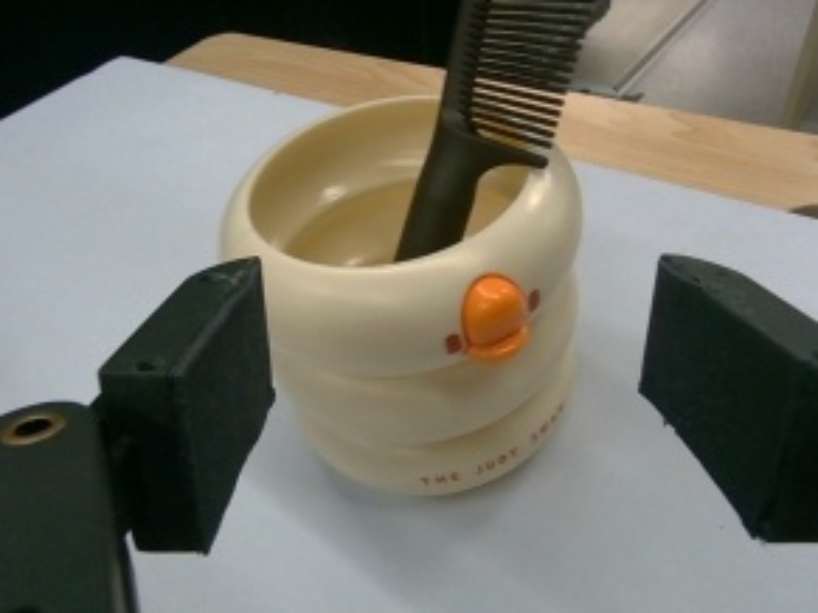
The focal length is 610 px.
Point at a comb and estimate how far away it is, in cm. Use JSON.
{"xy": [527, 15], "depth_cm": 15.5}
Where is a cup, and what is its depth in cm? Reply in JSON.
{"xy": [423, 344], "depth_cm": 14.6}
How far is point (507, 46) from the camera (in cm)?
15.9
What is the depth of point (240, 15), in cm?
131.0
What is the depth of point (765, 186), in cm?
31.9
